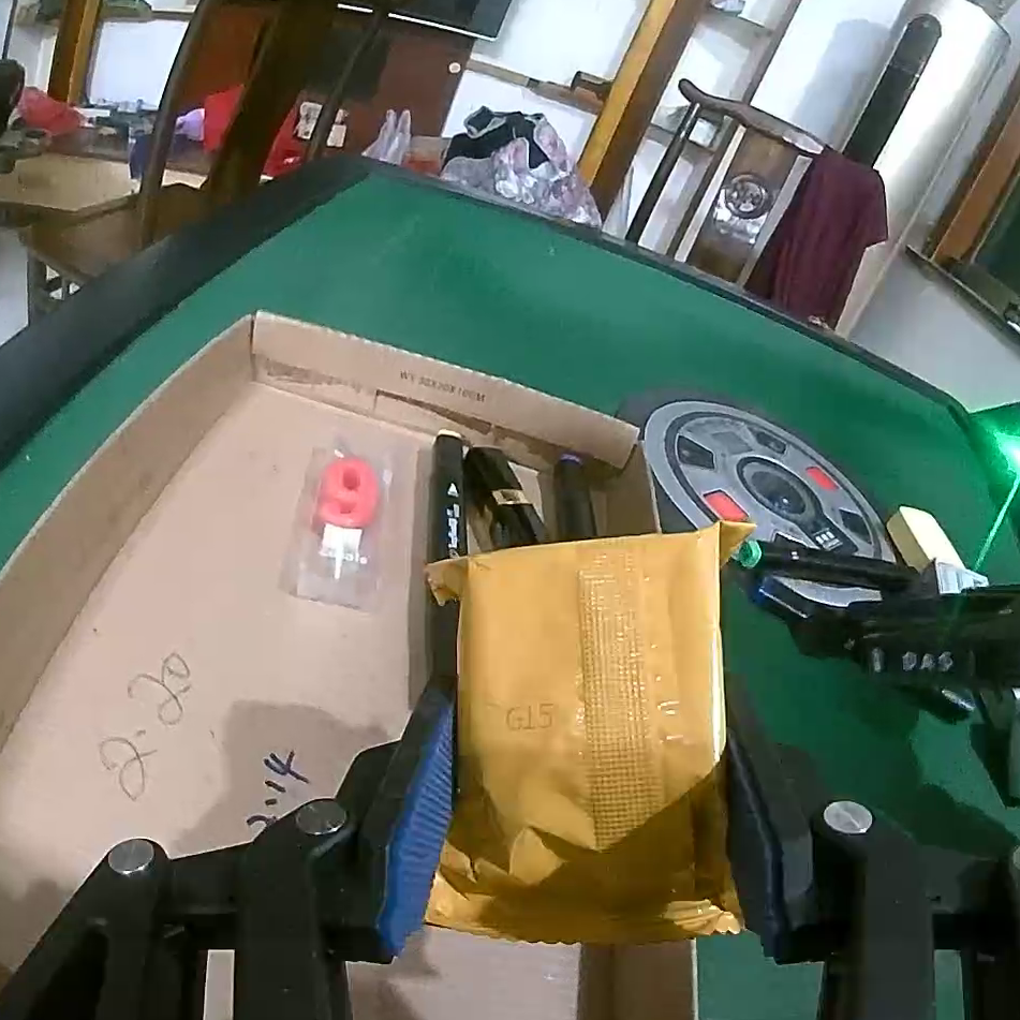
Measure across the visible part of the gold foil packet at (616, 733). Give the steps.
Real size ≈ 4.2 cm
Edges: (457, 732), (725, 734)
Size in pixels = √((725 - 457)² + (734 - 732)²) = 268 px
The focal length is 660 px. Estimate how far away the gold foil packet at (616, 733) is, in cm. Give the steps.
Distance = focal length × real size / size in pixels = 660 × 4.2 / 268 = 10.3 cm
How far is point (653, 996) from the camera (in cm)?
13.9
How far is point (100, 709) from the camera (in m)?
0.154
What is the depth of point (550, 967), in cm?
15.5
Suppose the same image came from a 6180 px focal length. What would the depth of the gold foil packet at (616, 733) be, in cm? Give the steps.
Distance = focal length × real size / size in pixels = 6180 × 4.2 / 268 = 96.9 cm
